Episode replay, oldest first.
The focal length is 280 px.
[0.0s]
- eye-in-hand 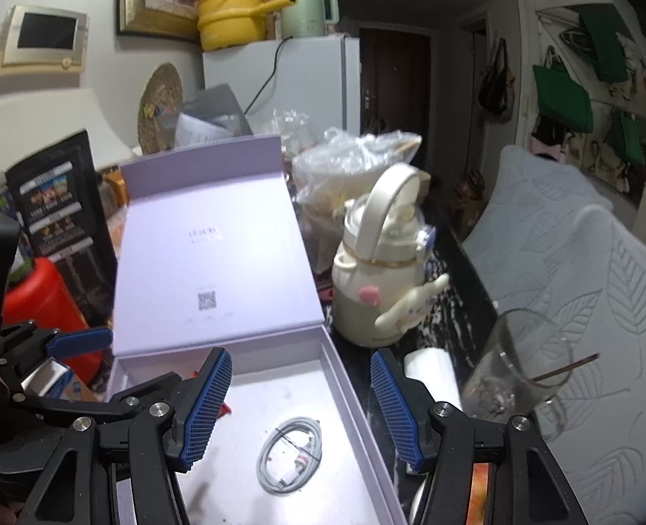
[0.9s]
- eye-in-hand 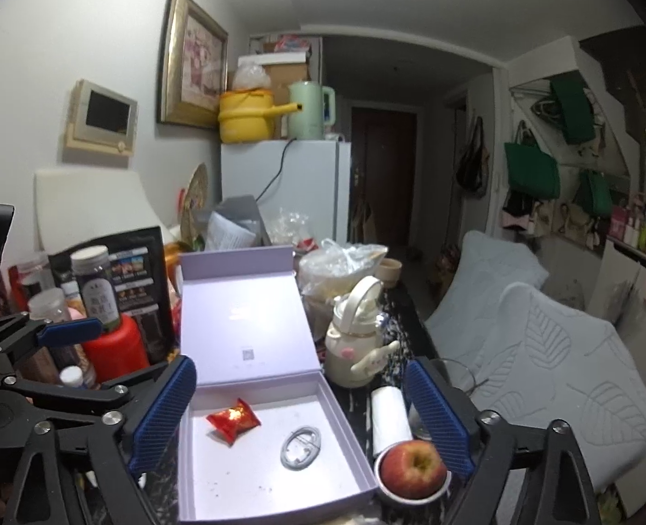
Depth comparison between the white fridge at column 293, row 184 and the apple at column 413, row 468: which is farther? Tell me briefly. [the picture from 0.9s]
It would be the white fridge.
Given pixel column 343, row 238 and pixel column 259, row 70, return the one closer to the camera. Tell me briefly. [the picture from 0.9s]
The nearer one is pixel column 259, row 70.
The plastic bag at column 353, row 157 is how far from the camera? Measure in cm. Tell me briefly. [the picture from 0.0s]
About 34.5 centimetres.
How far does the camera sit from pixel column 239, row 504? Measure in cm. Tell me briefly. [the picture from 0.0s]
It's 16.2 centimetres away.
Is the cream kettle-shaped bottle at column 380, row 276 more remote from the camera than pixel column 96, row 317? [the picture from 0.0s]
no
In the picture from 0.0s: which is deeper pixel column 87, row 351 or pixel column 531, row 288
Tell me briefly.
Pixel column 531, row 288 is further away.
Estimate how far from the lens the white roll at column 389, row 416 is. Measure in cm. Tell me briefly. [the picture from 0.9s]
The white roll at column 389, row 416 sits about 37.2 centimetres away.
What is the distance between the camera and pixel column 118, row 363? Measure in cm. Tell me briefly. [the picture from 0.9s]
Depth: 30.9 centimetres.
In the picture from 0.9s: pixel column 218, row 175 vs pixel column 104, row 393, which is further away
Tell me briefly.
I'd go with pixel column 218, row 175.
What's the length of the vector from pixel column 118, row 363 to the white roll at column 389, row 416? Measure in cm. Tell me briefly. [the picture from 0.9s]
About 41.1 centimetres.
